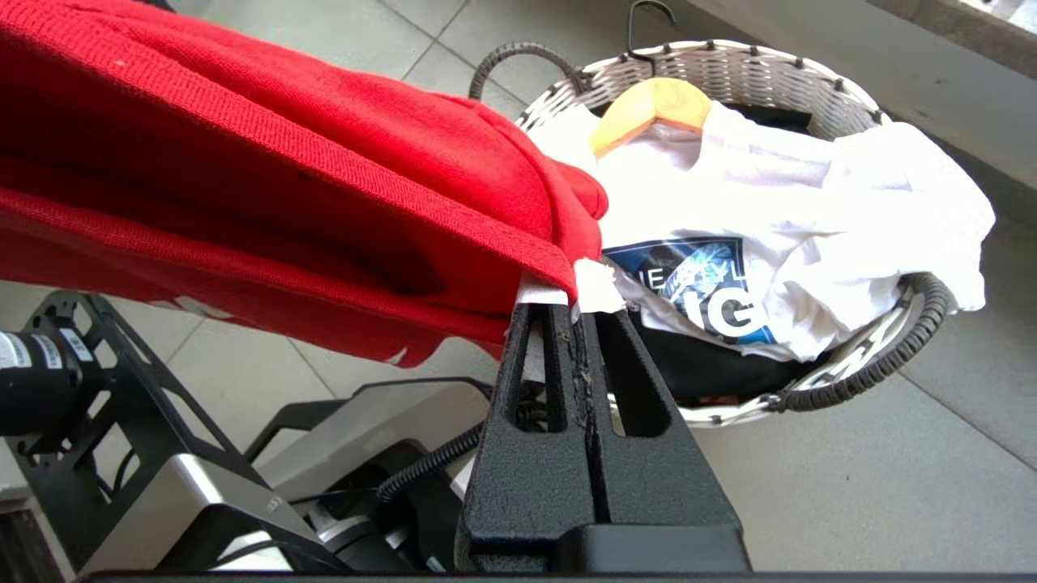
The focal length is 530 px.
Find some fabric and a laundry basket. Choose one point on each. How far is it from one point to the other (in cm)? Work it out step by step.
Fabric: pixel (768, 223), depth ≈ 42.8 cm
Laundry basket: pixel (747, 75), depth ≈ 49.6 cm
Offset across the image ≈ 15.0 cm
Depth offset = 49.6 - 42.8 = 6.8 cm
Distance = sqrt(offset across the image^2 + depth offset^2) = sqrt(15.0^2 + 6.8^2) = 16.5 cm
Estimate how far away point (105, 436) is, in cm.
45.8
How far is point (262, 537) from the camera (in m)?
0.393
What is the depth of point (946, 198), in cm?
37.5
